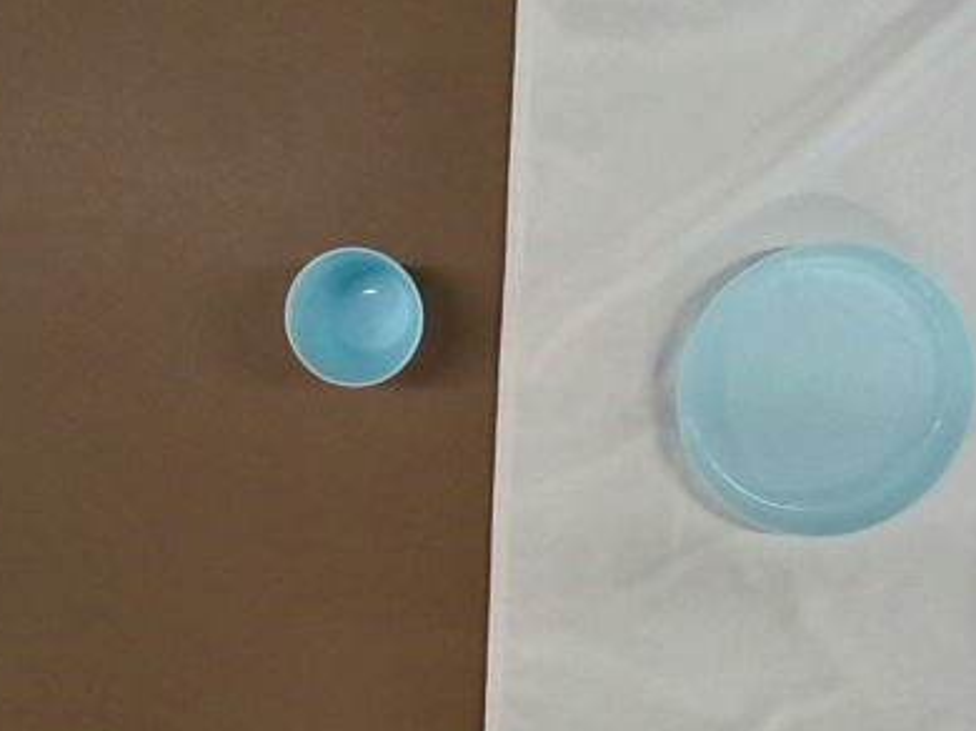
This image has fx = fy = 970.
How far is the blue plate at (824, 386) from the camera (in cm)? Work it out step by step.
True size ≈ 18.7 cm
Opposite edges: (674, 389), (974, 389)
Apparent size = 974 − 674 = 300 px
Depth = focal length × true size / apparent size = 970 × 18.7 / 300 = 60.5 cm
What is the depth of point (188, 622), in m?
0.655
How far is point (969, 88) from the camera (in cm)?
57.9
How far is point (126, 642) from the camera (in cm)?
65.9
